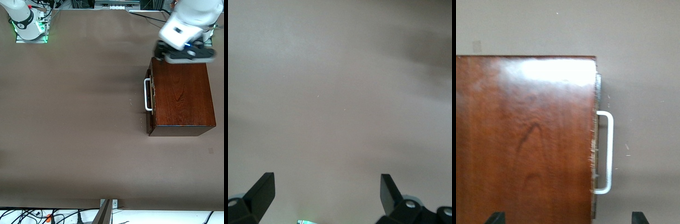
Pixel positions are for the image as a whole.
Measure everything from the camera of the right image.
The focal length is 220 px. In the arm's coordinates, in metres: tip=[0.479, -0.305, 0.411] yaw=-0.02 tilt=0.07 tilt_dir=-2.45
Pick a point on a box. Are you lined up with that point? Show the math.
Box: pixel (522, 150)
Spot straight below the gripper: (582, 155)
Gap right in the image ≈ -0.106 m
Gap up in the image ≈ 0.009 m
Image right, in the arm's axes = (cos(yaw), sin(yaw)) = (cos(-0.02), sin(-0.02)) = (1.000, -0.020)
Image up, in the arm's axes = (-sin(yaw), cos(yaw)) = (0.020, 1.000)
Move = gap right × image right + gap up × image up = -0.106 × (1.000, -0.020) + 0.009 × (0.020, 1.000) = (-0.106, 0.011) m
Target = tip + move = (0.479, -0.305) + (-0.106, 0.011) = (0.373, -0.294) m
Distance to move = √((-0.106)² + 0.011²) = 0.107 m
Lined up (within 0.02 m)? 0.107 ≥ 0.02, so no
